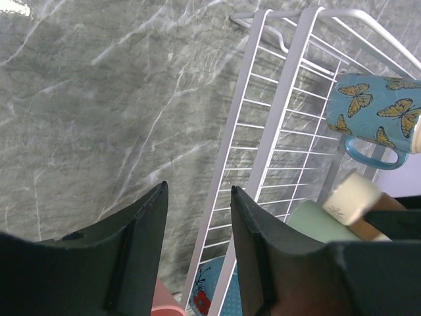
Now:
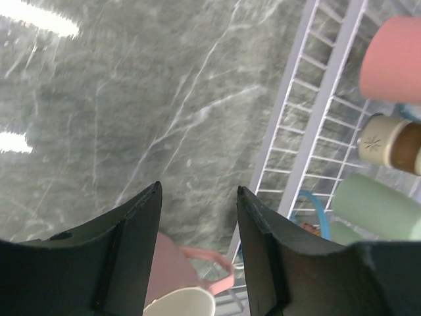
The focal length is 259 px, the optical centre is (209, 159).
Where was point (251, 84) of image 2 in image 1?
[201, 141]
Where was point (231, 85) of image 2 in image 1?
[180, 146]
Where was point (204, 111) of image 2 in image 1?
[153, 175]
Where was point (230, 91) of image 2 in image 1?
[180, 152]
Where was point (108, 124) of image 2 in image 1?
[51, 207]
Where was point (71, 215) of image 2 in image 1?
hidden
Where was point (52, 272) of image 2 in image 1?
on the gripper
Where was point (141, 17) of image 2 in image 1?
[76, 102]
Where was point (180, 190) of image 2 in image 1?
hidden
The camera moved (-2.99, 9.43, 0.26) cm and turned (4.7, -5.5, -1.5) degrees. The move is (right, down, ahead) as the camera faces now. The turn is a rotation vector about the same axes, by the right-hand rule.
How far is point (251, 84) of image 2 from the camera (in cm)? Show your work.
In image 1: (201, 141)
Lens distortion: small
Without the rotation = (201, 141) rotated by (-4.7, 5.5, 1.5) degrees = (226, 162)
Disparity in y = 162 − 84 = 78 px
Pixels from centre = 162 − 159 = 3 px
Depth = (focal length × move down − pixels from centre × move ahead) / disparity = (259 × 9.43 − 3 × 0.26) / 78 = (2442.37 − 0.78) / 78 = 2441.59 / 78 = 31.3 cm
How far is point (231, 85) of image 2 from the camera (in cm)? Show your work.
In image 1: (180, 146)
Lens distortion: small
Without the rotation = (180, 146) rotated by (-4.7, 5.5, 1.5) degrees = (205, 167)
Disparity in y = 167 − 85 = 82 px
Pixels from centre = 167 − 159 = 8 px
Depth = (focal length × move down − pixels from centre × move ahead) / disparity = (259 × 9.43 − 8 × 0.26) / 82 = (2442.37 − 2.08) / 82 = 2440.29 / 82 = 29.8 cm
